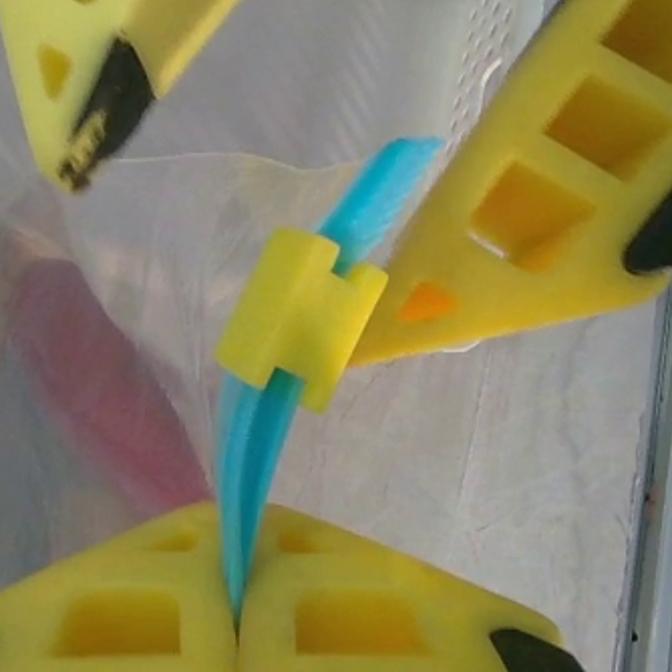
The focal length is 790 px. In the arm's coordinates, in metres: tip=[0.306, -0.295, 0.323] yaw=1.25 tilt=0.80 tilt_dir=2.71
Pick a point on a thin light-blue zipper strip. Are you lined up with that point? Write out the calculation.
Thin light-blue zipper strip: at (254, 447)
Spot straight below the gripper: (159, 535)
Offset right in the picture: about -0.003 m
Offset up in the picture: about 0.009 m
Picture right, in the arm's axes = (cos(yaw), sin(yaw)) = (cos(1.25), sin(1.25)) = (0.315, 0.949)
Picture up, in the arm's axes = (-sin(yaw), cos(yaw)) = (-0.949, 0.315)
Move = offset right * picture right + offset up * picture up = -0.003 * (0.315, 0.949) + 0.009 * (-0.949, 0.315) = (-0.009, 0.000) m
Goal = tip + move = (0.306, -0.295) + (-0.009, 0.000) = (0.297, -0.295) m
Distance to move = sqrt((-0.009)^2 + 0.000^2) = 0.009 m
Lined up (within 0.02 m)? 0.009 < 0.02, so yes
